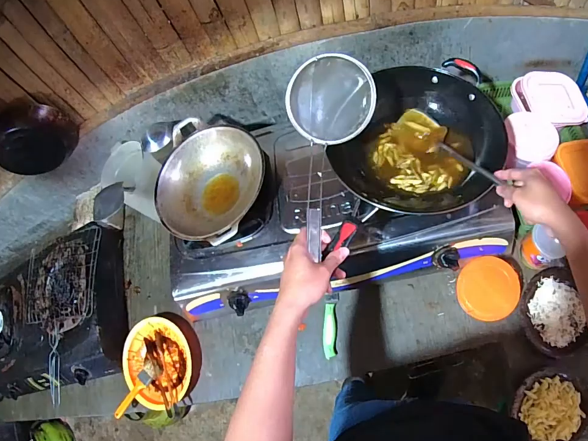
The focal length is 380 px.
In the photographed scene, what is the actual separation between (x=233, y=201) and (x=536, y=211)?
22.08 inches

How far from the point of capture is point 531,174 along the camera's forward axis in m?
0.425

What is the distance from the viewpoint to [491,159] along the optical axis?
557 millimetres

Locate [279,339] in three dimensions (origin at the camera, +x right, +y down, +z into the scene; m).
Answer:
(-0.020, 0.140, 0.433)

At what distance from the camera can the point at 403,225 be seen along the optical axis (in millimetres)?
663

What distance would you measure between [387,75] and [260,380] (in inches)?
22.84

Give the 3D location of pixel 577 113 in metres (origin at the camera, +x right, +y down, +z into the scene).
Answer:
(0.632, -0.290, 0.670)

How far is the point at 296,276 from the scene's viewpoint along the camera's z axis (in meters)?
0.476

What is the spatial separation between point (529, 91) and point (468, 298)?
525 millimetres

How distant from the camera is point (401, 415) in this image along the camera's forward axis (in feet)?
1.692

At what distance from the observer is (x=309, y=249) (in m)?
0.518

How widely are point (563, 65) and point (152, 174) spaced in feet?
3.367

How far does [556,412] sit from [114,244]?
1.128 meters

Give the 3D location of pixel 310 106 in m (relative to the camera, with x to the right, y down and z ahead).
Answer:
(0.018, -0.183, 0.583)

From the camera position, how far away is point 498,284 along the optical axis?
2.004ft

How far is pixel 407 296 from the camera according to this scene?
2.377 ft

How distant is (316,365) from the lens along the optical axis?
0.714 m

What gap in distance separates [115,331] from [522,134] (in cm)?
101.9
